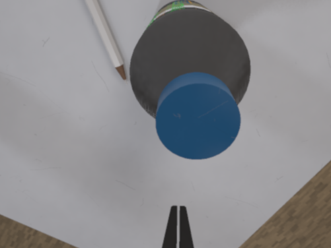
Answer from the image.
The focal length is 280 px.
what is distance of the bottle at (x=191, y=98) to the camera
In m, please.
0.095
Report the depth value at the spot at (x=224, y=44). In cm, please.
12.8
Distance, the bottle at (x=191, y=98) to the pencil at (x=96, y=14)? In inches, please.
7.9
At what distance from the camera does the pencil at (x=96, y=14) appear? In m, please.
0.258
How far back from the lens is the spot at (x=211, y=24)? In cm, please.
13.3
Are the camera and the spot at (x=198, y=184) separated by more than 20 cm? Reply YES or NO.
YES.
